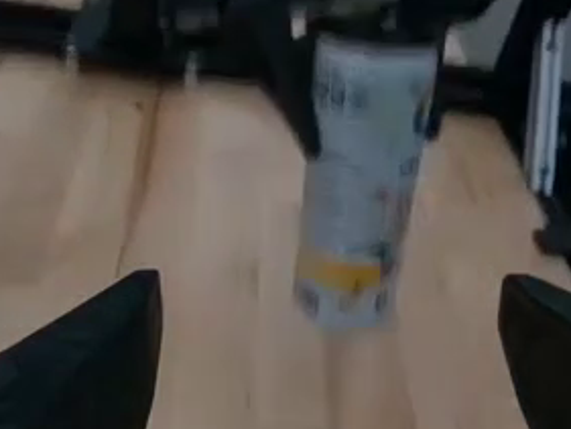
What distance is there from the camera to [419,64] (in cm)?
29.2

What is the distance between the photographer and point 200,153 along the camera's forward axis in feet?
1.77

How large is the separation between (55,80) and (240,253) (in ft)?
0.84

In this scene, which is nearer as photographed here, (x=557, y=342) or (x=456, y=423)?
(x=557, y=342)

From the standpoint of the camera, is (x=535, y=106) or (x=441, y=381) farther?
(x=535, y=106)

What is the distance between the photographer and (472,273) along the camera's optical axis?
0.49 m

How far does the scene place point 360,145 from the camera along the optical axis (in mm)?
302

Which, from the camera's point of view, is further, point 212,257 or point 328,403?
point 212,257

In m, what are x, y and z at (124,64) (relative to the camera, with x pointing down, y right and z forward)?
(-0.139, -0.148, 0.605)

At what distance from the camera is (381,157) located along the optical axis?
0.30 m

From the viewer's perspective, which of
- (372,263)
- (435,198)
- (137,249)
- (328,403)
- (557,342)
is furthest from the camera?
(435,198)

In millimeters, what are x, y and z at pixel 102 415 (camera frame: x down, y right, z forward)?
(24, -22, 78)

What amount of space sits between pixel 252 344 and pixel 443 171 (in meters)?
0.27

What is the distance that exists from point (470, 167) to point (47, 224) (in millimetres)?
364

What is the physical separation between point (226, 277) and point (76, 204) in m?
0.12

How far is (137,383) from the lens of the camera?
0.09 metres

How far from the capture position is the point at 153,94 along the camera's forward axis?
1.947 feet

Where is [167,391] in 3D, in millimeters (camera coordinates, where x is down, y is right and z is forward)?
(99, -66, 373)

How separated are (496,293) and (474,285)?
0.055 feet

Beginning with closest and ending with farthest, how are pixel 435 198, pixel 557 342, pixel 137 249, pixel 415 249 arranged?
1. pixel 557 342
2. pixel 137 249
3. pixel 415 249
4. pixel 435 198

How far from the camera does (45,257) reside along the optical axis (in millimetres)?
429

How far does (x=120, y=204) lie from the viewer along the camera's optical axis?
0.48m

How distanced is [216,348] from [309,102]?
0.17 metres
